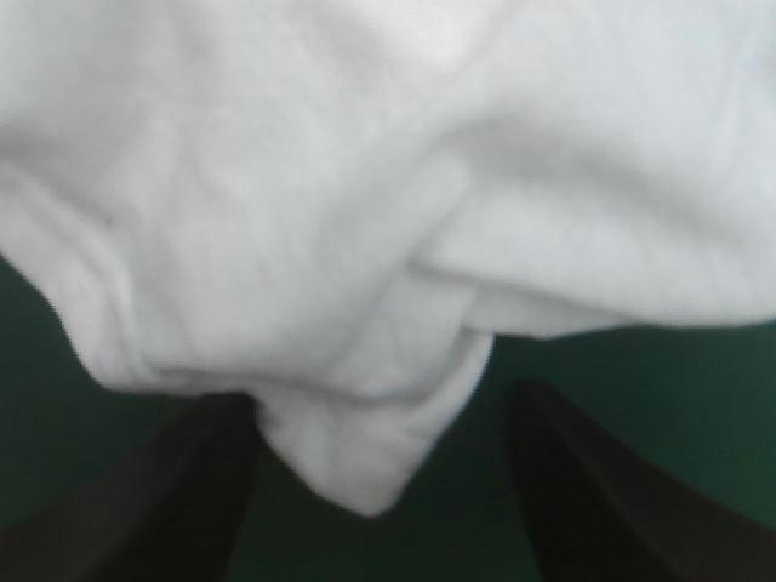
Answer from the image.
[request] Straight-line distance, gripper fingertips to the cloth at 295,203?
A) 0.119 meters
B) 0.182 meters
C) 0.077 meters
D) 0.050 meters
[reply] D)
